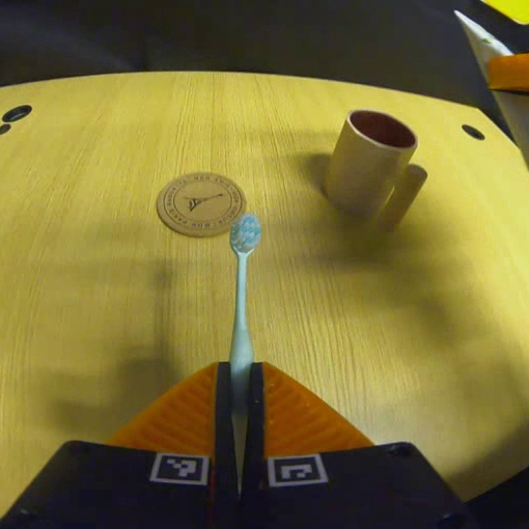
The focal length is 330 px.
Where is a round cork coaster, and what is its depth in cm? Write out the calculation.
Pixel: (201, 203)
Opposite edges: (157, 205), (245, 205)
Apparent size = 245 - 157 = 88 px
Real size ~ 8.9 cm
Depth = focal length * real size / apparent size = 330 * 8.9 / 88 = 33.4 cm
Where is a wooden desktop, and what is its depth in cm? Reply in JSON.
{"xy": [17, 278], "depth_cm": 24.7}
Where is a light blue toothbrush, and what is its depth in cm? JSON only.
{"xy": [241, 299], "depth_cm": 15.5}
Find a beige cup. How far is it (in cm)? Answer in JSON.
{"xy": [366, 163], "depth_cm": 29.7}
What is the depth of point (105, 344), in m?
0.223
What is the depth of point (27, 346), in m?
0.207
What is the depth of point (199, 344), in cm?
23.5
